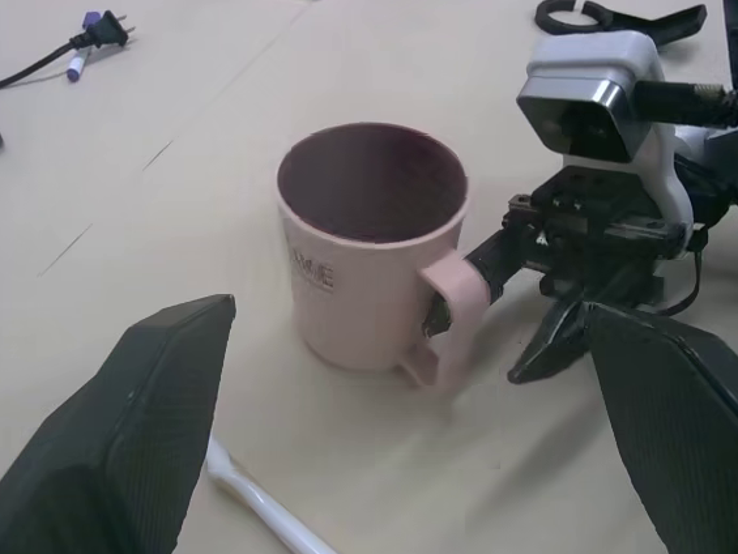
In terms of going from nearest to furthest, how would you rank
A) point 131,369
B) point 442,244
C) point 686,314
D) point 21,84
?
point 131,369
point 442,244
point 686,314
point 21,84

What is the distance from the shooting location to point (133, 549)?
0.063 metres

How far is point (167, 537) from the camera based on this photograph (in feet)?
0.231

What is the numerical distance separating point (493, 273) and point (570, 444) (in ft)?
0.295

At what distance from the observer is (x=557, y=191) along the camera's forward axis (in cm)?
23.9

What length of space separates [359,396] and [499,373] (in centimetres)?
7.2

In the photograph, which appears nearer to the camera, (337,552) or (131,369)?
(131,369)

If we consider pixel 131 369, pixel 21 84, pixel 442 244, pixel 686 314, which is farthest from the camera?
pixel 21 84

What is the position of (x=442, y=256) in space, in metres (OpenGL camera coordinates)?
(0.030, 0.008, -0.211)

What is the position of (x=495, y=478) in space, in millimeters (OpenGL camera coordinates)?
(58, -93, -234)

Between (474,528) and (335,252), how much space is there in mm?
135

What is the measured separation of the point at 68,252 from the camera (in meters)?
0.324

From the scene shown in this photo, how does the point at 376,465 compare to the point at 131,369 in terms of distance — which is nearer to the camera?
the point at 131,369

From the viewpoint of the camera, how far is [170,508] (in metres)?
0.071

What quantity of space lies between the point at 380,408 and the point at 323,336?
0.046 meters

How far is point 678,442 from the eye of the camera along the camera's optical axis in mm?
71

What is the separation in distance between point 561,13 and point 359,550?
53.8cm

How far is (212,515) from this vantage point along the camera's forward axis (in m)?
0.226

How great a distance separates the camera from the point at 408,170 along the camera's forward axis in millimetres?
237

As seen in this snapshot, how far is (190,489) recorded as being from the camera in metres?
0.077

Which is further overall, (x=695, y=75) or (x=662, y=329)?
(x=695, y=75)

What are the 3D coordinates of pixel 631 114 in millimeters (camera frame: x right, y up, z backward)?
(98, 61, -190)

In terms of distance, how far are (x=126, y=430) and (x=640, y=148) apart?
0.219m
